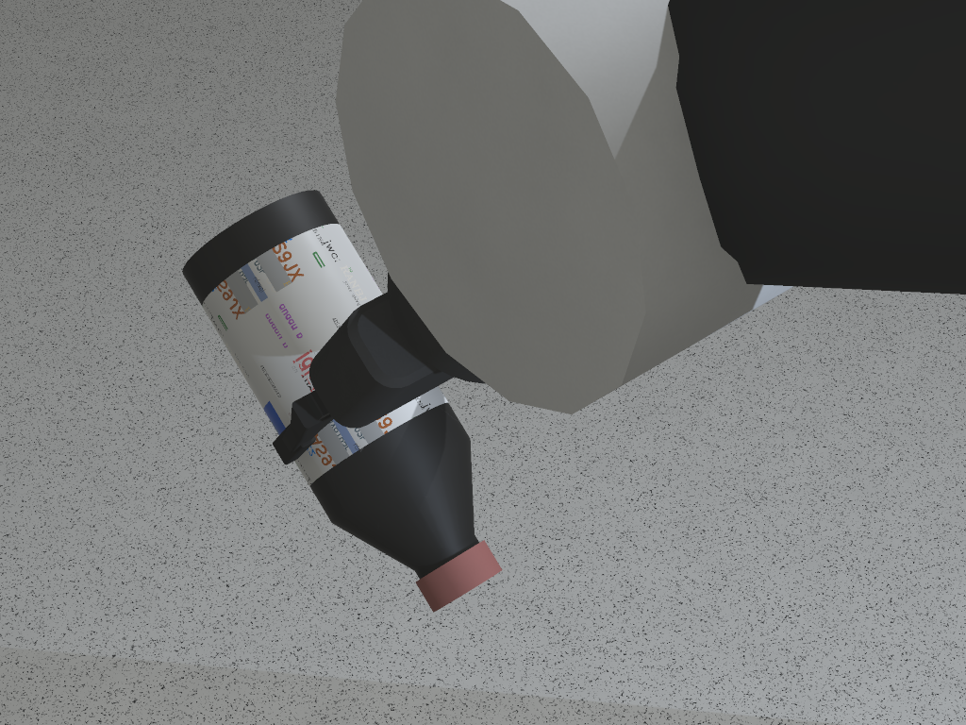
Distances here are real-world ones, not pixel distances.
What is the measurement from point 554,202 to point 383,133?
62mm

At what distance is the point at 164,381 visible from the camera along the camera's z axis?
203.7cm

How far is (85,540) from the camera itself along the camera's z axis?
183.9 centimetres

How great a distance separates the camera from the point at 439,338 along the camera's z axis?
0.448 meters

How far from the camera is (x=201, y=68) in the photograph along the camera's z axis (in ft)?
8.478

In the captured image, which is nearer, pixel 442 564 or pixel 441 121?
pixel 441 121

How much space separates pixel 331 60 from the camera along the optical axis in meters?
2.602

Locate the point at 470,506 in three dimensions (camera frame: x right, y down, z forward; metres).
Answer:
(-0.005, 0.053, 0.657)

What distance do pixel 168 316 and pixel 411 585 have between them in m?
0.536

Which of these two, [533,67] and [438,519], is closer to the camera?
[533,67]

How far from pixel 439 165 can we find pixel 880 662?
1.398 m

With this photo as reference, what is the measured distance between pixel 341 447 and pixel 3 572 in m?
1.259

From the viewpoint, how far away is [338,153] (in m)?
2.409

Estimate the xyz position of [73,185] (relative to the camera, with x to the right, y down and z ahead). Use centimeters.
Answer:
(-54.1, -23.4, 234.8)

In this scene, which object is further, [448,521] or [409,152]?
[448,521]

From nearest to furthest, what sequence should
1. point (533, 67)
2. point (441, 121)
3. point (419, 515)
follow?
point (533, 67) < point (441, 121) < point (419, 515)

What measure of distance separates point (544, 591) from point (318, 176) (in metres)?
0.803

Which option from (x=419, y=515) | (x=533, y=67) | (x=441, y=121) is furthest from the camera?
(x=419, y=515)

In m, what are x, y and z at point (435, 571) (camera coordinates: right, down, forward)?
(-0.017, 0.076, 0.647)

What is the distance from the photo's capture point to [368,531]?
2.124 feet

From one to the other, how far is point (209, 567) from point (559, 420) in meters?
0.429

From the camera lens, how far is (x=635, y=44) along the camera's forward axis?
0.371 m

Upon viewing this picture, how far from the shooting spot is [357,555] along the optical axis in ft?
5.982
